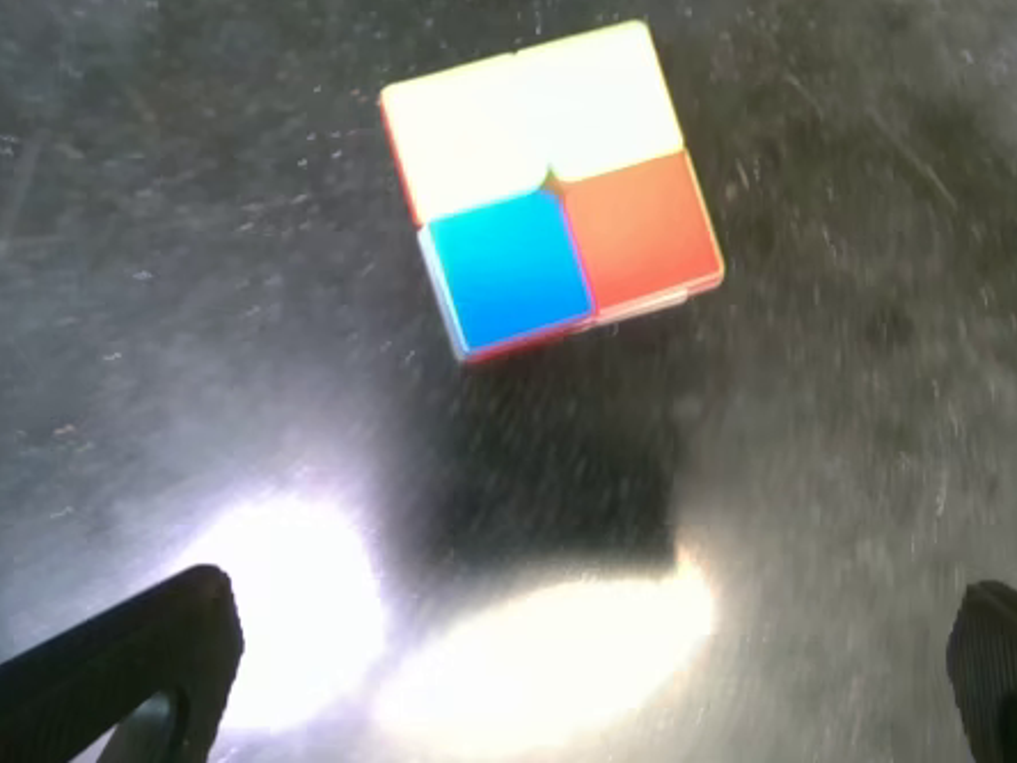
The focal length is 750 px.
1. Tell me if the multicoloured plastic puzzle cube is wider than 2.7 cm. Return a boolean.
True
